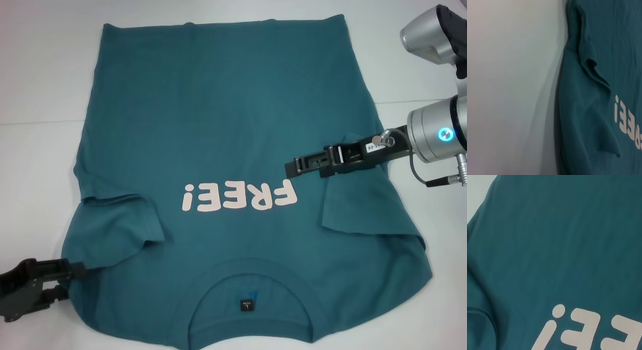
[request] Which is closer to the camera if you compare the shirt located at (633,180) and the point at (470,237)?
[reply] shirt located at (633,180)
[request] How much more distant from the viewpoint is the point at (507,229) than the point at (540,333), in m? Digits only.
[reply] 0.092
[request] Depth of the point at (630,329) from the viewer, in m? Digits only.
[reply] 0.328
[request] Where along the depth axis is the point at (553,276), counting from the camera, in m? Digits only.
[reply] 0.396
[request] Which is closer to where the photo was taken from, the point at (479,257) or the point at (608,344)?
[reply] point at (608,344)
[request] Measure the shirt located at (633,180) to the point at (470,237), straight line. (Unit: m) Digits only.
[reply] 0.202
